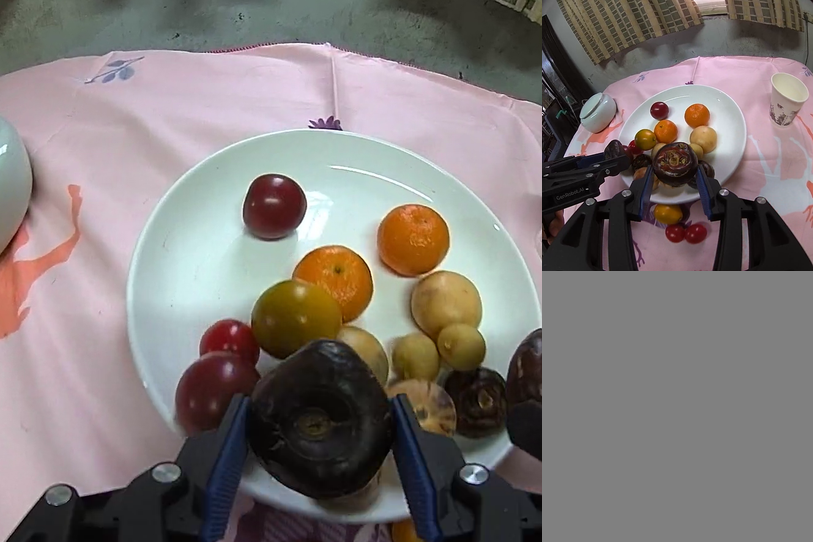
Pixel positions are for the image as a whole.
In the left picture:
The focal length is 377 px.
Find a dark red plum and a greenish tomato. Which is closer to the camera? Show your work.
Dark red plum: pixel (274, 206), depth ≈ 21.3 cm
Greenish tomato: pixel (296, 318), depth ≈ 16.6 cm
Compare the depths: 16.6 < 21.3
Closer: greenish tomato
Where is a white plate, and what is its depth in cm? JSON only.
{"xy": [185, 261], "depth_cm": 21.2}
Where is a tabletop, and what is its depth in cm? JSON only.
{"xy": [13, 408], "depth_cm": 15.7}
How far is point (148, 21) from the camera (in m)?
0.58
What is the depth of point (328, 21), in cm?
65.8
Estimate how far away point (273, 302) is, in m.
0.17
